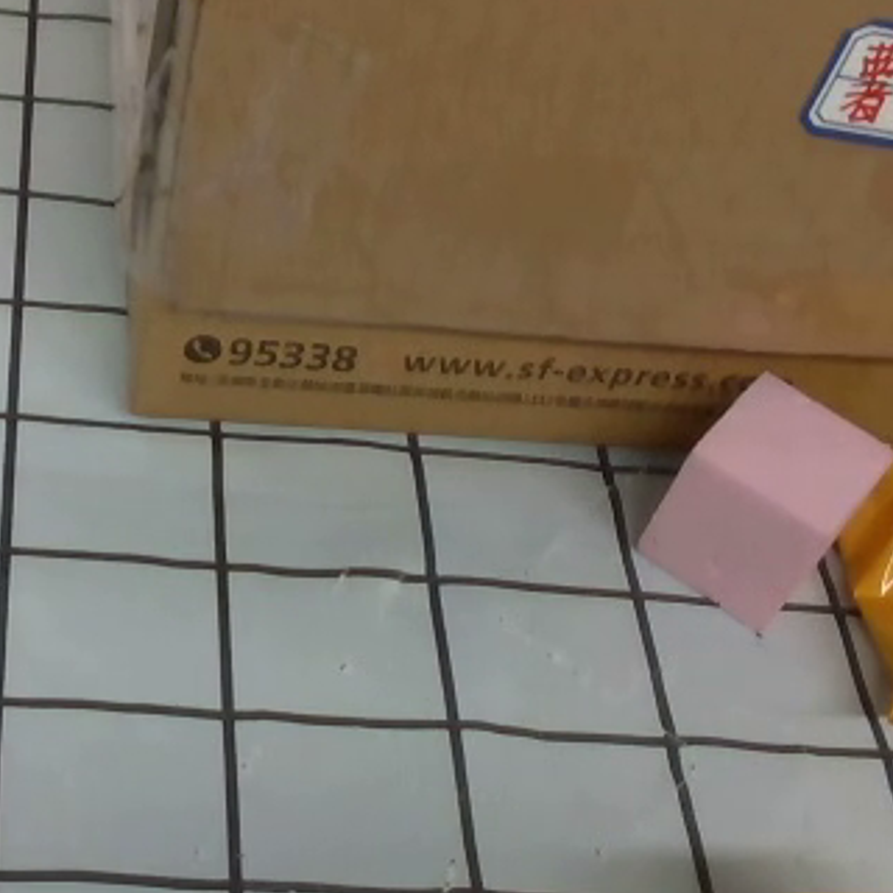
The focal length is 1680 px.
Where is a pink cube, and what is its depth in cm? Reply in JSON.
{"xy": [763, 495], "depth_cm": 36.6}
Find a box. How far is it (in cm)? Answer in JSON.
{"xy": [503, 188], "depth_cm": 34.0}
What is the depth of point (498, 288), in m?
0.364
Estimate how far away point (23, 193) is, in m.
0.445
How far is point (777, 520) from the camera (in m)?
0.367
